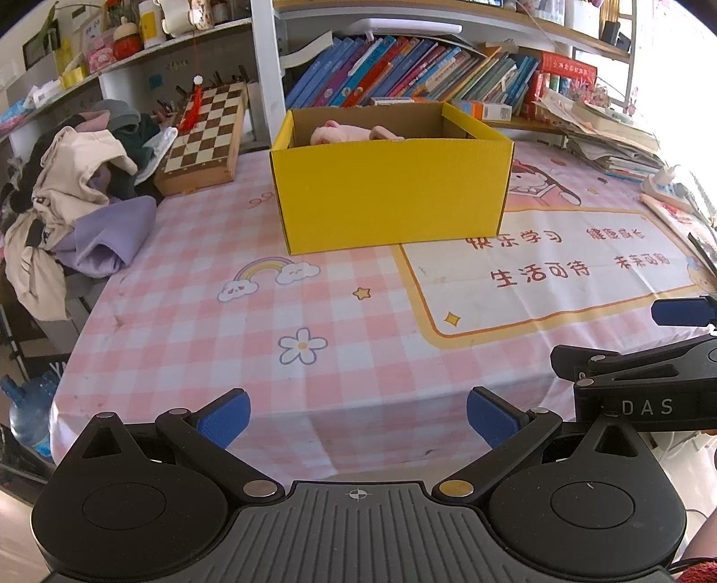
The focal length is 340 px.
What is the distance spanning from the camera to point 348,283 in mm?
314

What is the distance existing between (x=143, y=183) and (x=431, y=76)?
2.116 ft

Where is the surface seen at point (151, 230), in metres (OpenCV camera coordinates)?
(-0.312, -0.118, 0.421)

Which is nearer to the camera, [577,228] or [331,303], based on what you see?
[331,303]

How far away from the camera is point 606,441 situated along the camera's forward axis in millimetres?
71

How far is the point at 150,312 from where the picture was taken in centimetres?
29.9

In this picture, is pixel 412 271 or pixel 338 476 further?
pixel 412 271

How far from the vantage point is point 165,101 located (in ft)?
2.147

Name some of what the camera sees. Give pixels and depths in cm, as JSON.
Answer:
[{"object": "pink plush toy", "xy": [345, 133], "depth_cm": 39.5}, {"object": "chessboard box", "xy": [206, 135], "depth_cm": 50.1}, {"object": "yellow cardboard box", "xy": [390, 193], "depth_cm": 30.8}, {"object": "pink checked tablecloth", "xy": [224, 323], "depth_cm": 28.4}]

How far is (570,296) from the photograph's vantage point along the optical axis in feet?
0.947

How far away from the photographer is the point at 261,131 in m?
0.661

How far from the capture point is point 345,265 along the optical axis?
0.333 metres

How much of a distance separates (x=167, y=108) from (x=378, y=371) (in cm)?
87.2

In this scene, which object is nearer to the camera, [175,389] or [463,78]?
[175,389]

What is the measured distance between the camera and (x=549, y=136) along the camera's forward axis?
0.666 m

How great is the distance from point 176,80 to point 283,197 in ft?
2.628

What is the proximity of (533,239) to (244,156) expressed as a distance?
553 millimetres

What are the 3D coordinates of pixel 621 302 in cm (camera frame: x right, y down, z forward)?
(28.2, -0.8, 28.0)
